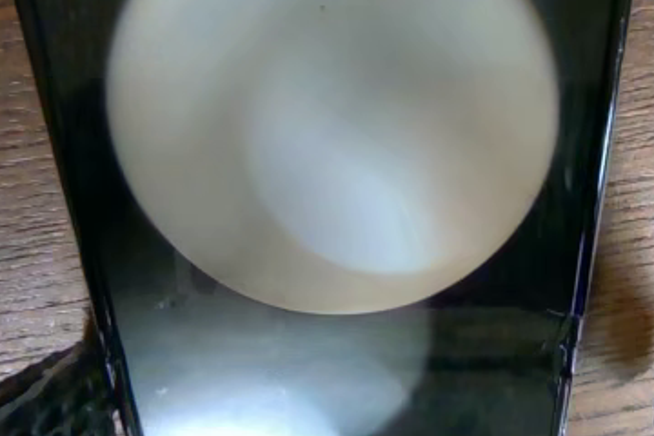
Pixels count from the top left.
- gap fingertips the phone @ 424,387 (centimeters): 0.5
